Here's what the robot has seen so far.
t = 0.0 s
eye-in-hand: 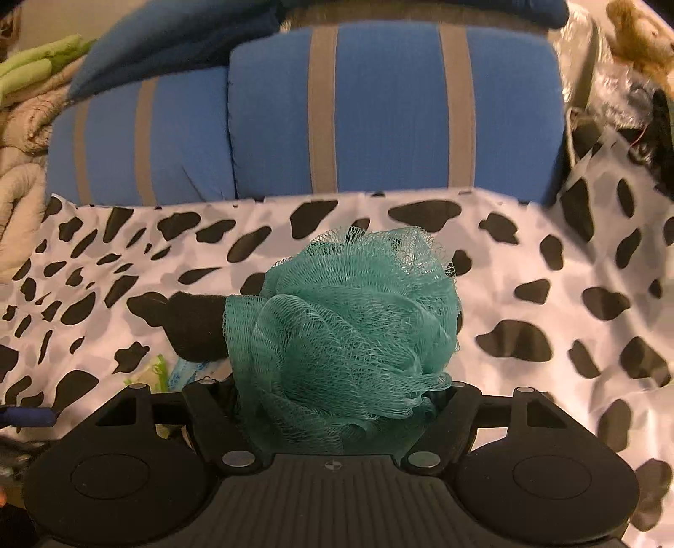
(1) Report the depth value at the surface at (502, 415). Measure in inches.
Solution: approximately 2.9 inches
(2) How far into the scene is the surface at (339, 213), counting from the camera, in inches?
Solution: approximately 19.2 inches
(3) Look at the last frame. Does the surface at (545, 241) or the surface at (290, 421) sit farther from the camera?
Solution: the surface at (545, 241)
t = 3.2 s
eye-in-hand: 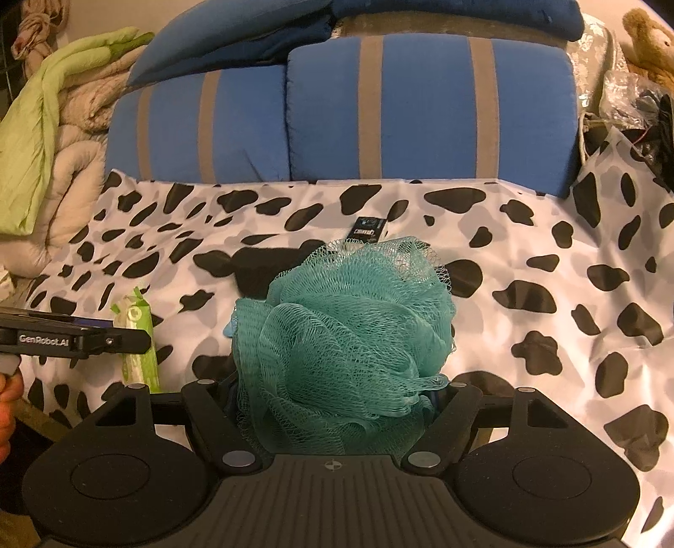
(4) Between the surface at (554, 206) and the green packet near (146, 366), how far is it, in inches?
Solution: approximately 24.8 inches
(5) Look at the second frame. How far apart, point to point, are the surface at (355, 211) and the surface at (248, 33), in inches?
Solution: approximately 19.5 inches
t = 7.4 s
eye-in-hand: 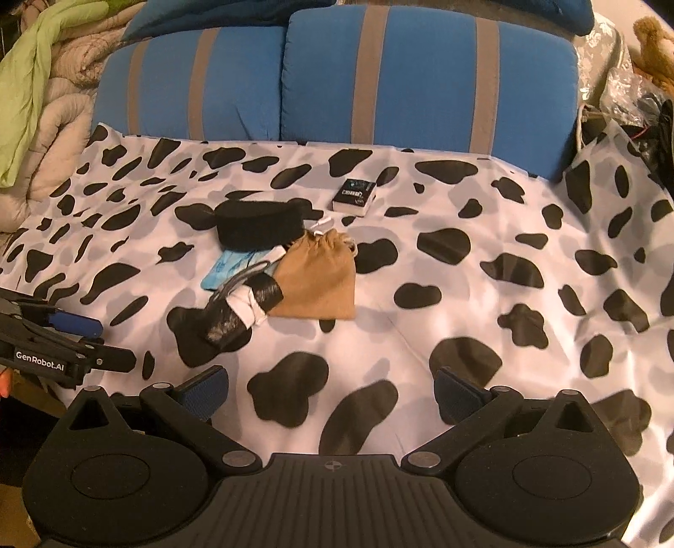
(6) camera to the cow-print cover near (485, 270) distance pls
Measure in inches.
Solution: approximately 13.6 inches
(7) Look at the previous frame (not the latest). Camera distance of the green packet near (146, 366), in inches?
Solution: approximately 8.3 inches
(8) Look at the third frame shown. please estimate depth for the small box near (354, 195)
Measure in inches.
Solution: approximately 17.7 inches
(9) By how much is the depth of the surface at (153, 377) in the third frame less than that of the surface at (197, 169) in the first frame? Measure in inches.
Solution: 10.1 inches
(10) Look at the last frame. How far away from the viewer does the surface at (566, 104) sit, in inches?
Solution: approximately 14.6 inches
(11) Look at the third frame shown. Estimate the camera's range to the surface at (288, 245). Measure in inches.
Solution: approximately 15.1 inches
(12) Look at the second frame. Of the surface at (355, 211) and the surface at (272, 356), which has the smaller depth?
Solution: the surface at (272, 356)
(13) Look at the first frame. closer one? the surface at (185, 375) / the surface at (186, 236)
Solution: the surface at (185, 375)
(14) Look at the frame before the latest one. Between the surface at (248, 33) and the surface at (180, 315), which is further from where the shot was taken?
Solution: the surface at (248, 33)
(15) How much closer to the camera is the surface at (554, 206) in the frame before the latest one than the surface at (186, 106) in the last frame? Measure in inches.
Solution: 5.0 inches
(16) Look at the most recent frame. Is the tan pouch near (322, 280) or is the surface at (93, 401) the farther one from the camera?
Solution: the tan pouch near (322, 280)
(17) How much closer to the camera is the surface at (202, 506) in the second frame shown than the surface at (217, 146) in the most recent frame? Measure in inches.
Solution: 22.9 inches
